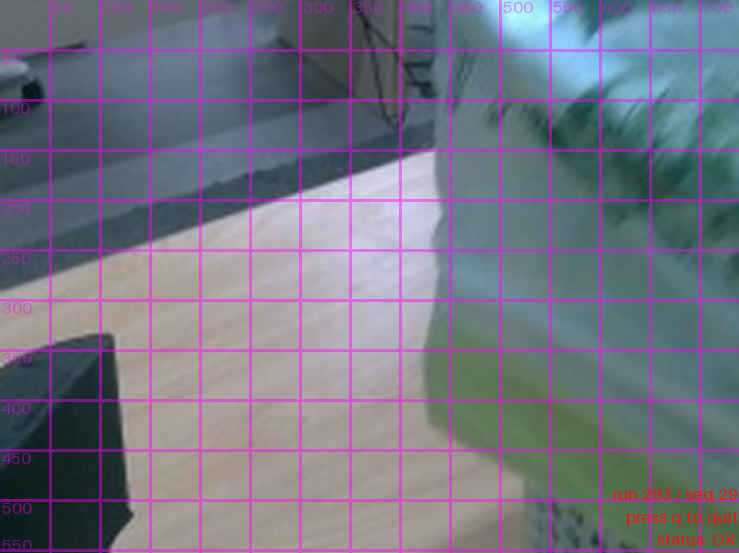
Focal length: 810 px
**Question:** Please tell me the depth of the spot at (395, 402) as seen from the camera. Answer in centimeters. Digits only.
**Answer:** 41.9

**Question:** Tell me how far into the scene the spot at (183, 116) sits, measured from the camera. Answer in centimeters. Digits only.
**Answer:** 188.3

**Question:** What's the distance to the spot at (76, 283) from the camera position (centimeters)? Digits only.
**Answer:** 48.5

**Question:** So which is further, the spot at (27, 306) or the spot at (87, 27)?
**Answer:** spot at (87, 27)

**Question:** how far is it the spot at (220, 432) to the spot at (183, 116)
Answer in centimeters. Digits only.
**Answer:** 158.8

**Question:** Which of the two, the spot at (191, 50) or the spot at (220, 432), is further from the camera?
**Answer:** spot at (191, 50)

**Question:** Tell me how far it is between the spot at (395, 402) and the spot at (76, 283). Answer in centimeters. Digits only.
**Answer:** 21.1

